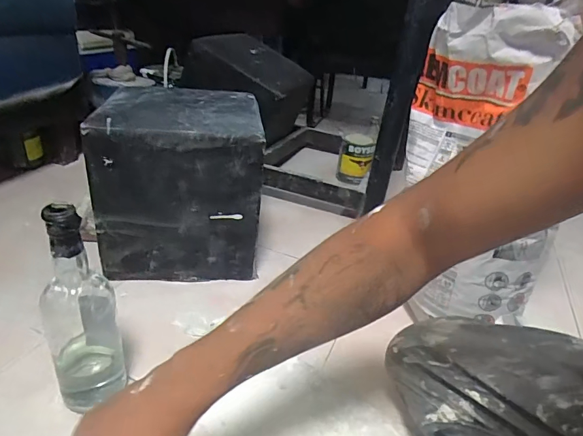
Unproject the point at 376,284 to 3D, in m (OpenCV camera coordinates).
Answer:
(0.070, 0.056, 0.334)

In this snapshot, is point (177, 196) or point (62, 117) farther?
point (62, 117)

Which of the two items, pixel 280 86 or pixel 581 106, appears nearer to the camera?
pixel 581 106

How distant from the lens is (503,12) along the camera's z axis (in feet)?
1.65

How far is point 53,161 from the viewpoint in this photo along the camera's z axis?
46.61 inches

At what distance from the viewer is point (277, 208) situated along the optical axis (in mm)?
1078

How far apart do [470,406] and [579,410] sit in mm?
112

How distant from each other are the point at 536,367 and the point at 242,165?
48.3cm

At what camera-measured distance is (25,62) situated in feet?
3.65

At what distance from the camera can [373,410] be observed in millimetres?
553

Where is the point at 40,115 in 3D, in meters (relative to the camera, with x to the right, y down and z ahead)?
(-0.702, -0.286, 1.122)

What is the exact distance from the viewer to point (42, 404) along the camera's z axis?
0.53 metres

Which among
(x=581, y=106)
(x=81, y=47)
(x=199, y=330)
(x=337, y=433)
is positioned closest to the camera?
(x=581, y=106)

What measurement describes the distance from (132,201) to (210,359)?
1.417ft

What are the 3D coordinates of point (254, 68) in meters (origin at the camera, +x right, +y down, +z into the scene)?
(-0.105, -0.427, 1.142)

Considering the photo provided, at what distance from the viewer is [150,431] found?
29.7 centimetres

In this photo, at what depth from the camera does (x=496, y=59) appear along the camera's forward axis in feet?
1.76

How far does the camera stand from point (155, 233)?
0.71 metres

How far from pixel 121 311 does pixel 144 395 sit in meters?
0.40

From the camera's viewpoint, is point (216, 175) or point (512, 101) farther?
point (216, 175)

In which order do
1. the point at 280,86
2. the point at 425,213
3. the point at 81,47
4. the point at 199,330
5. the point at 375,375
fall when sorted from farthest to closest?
the point at 81,47
the point at 280,86
the point at 199,330
the point at 375,375
the point at 425,213

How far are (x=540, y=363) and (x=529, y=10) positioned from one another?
1.343 feet

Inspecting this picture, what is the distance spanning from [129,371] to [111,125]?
1.212 feet
